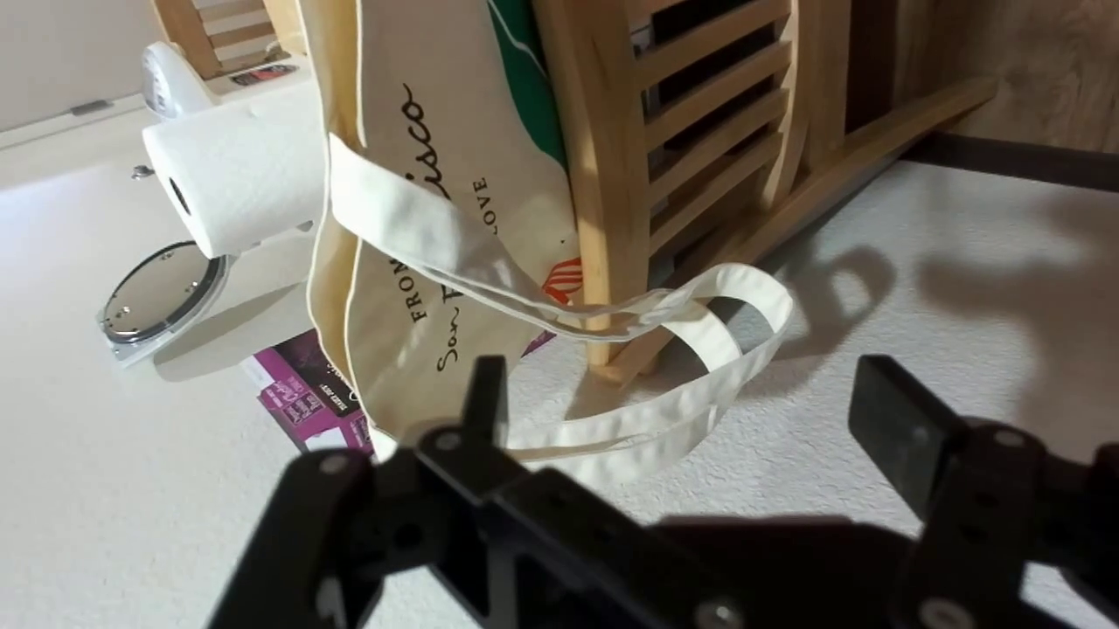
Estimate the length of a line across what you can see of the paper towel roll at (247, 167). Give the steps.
True size ≈ 13.4 cm
Edges: (227, 103), (269, 236)
Size in the image = √((269 − 227)² + (236 − 103)²) = 139 px
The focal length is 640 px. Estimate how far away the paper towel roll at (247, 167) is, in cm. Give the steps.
Depth = focal length × true size ÷ size in the image = 640 × 13.4 ÷ 139 = 61.7 cm
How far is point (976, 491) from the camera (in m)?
0.093
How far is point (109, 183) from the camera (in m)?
1.709
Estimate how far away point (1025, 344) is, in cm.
65.2
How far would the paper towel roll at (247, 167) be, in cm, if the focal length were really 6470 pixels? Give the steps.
Depth = focal length × true size ÷ size in the image = 6470 × 13.4 ÷ 139 = 623.7 cm
